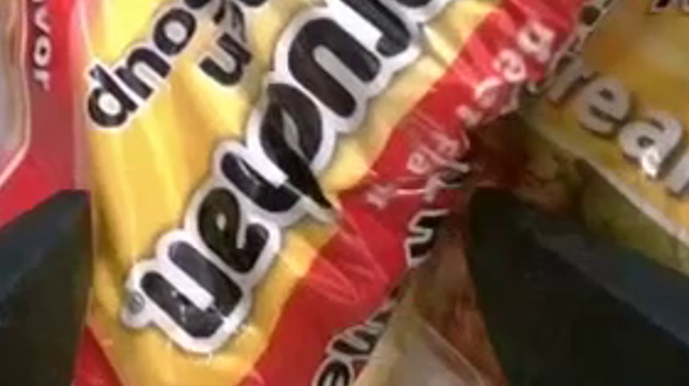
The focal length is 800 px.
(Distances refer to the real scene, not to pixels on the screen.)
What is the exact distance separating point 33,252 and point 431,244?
1.85 inches

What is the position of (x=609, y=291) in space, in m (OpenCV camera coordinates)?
(0.025, 0.009, 0.084)

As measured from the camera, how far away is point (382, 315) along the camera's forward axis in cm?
10.2

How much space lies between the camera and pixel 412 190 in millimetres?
95

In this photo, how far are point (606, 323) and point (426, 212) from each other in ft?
0.07

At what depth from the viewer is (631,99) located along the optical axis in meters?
0.10

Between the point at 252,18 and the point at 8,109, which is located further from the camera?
the point at 8,109

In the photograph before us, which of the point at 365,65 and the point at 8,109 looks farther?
the point at 8,109

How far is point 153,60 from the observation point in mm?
107

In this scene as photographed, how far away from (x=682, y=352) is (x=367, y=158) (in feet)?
0.12

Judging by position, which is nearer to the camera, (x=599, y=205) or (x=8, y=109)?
(x=599, y=205)

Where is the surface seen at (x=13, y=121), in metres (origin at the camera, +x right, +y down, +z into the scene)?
(-0.052, -0.011, 0.120)

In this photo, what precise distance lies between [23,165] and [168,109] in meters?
0.03

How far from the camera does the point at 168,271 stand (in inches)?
3.98

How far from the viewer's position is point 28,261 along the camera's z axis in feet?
0.26

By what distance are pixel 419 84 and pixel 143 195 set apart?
38mm

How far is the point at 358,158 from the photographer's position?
0.09m

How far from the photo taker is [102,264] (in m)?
0.10

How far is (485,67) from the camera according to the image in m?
0.09

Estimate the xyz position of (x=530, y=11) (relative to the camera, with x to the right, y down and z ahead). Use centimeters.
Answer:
(2.0, -2.0, 9.2)

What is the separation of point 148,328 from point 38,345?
0.02 meters
